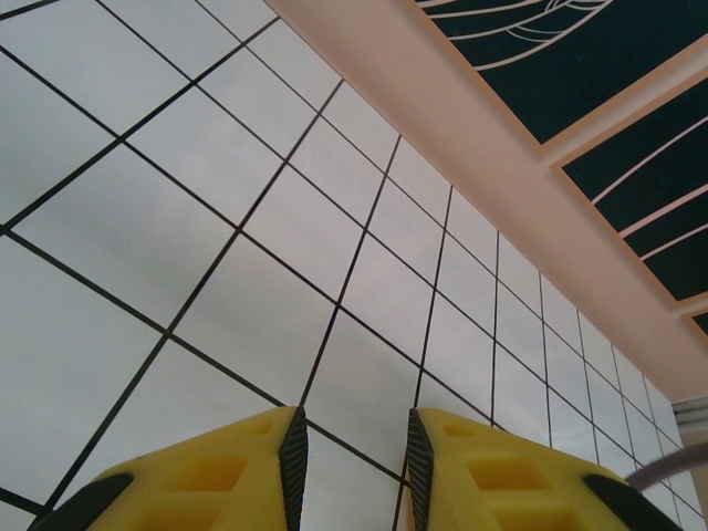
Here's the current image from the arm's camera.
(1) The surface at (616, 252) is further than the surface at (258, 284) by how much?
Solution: How much farther the surface at (616, 252) is than the surface at (258, 284) from the camera: 32 cm.
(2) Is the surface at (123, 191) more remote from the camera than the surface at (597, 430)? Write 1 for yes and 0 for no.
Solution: 0
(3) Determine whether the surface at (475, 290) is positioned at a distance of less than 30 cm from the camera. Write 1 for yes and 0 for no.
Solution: 0
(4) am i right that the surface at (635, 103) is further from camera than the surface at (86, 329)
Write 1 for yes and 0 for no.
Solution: 1
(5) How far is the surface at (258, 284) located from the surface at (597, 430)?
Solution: From the surface at (258, 284) to the surface at (597, 430) it is 49 cm.
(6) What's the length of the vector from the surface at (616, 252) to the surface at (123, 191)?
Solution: Going straight from the surface at (616, 252) to the surface at (123, 191) covers 64 cm.
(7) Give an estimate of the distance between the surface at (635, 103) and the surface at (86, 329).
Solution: Straight-line distance, the surface at (635, 103) to the surface at (86, 329): 58 cm.
